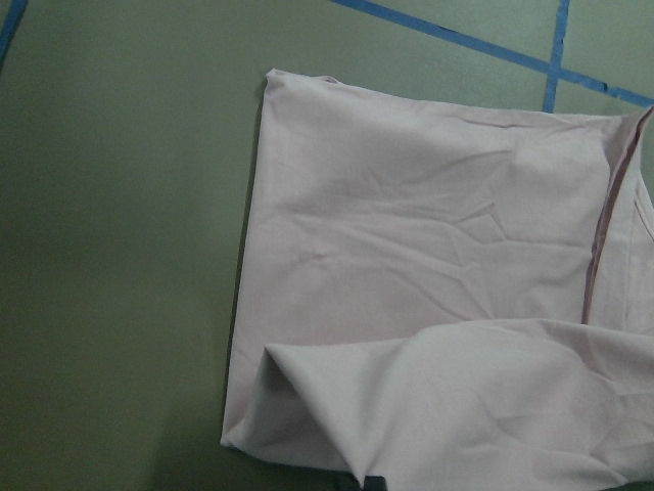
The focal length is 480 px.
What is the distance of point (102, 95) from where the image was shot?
0.336 metres

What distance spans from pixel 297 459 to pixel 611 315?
27.0 centimetres

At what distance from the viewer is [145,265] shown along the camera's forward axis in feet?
1.084

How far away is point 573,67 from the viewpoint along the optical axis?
0.402m

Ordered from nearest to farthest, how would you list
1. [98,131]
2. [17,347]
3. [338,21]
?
[17,347] < [98,131] < [338,21]

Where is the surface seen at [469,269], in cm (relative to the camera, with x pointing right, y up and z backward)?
(10.9, -1.6, -36.6)

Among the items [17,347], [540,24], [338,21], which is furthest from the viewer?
[540,24]

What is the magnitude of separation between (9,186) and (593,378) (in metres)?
0.428

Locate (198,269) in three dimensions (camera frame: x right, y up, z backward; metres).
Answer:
(-0.091, -0.015, -0.335)

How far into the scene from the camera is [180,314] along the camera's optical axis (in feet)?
1.084

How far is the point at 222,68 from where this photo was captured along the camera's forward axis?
1.154 ft

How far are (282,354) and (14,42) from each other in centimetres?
29.5

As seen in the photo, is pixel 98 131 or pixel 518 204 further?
pixel 518 204

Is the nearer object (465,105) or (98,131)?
(98,131)

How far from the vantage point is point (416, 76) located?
37.7 centimetres

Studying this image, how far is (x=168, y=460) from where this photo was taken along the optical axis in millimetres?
320

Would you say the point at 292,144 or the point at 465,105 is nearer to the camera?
the point at 292,144

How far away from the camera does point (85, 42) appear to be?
338 millimetres

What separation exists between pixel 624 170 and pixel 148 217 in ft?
1.258

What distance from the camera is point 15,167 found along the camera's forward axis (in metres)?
0.323

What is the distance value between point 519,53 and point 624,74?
0.327 ft

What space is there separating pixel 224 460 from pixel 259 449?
0.144ft

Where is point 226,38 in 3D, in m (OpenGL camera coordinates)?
(-0.075, 0.157, -0.355)
